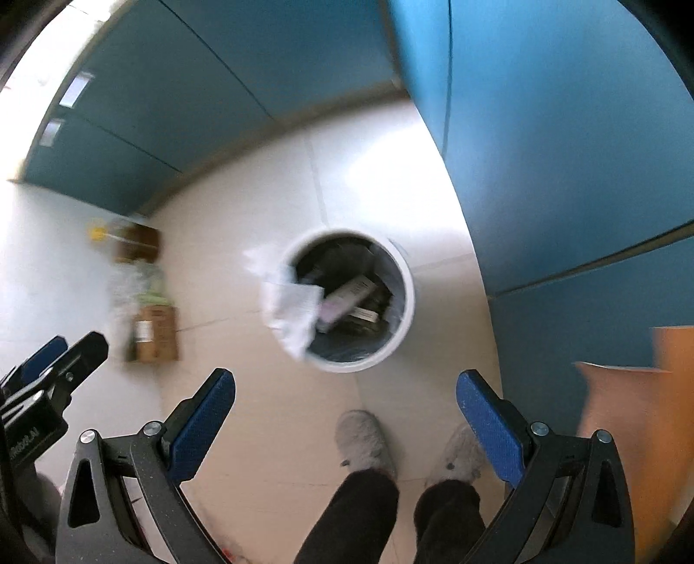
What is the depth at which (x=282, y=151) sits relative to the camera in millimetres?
800

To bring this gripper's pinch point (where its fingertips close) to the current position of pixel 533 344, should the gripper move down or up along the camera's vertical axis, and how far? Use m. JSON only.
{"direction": "down", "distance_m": 0.036}

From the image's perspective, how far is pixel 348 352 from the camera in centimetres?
51.0

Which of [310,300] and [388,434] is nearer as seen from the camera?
[310,300]

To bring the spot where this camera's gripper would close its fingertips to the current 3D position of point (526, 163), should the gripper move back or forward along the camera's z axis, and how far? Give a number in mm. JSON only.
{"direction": "forward", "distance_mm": 80}

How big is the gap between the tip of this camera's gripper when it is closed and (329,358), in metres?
0.353

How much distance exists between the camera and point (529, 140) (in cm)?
18.3

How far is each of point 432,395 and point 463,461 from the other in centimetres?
20.6

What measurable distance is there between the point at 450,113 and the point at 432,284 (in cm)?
40.8

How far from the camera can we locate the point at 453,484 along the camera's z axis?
47.3 centimetres

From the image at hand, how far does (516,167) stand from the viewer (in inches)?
9.23

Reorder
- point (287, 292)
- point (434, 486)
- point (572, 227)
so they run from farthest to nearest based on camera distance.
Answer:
point (434, 486), point (287, 292), point (572, 227)

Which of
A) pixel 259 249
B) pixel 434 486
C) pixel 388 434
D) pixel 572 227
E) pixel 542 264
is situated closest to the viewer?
pixel 572 227

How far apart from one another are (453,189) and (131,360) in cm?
118.9

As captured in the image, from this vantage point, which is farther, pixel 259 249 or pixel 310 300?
pixel 259 249

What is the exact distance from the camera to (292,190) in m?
0.775

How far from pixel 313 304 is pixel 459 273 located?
382mm

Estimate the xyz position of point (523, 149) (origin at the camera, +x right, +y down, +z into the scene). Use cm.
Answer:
(18.5, -15.1, 20.3)

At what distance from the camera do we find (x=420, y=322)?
2.125ft

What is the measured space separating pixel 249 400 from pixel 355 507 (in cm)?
49.2

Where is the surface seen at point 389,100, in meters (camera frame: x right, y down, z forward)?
(0.140, -0.641, 0.708)

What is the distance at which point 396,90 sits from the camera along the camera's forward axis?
26.06 inches

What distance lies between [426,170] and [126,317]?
1076mm

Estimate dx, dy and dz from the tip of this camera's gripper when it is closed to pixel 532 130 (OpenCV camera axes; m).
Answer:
(0.173, -0.190, 0.040)

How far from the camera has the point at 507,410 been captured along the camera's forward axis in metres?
0.076

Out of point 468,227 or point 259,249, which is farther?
point 259,249

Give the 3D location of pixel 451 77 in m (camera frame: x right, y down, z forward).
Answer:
(0.163, -0.338, 0.289)
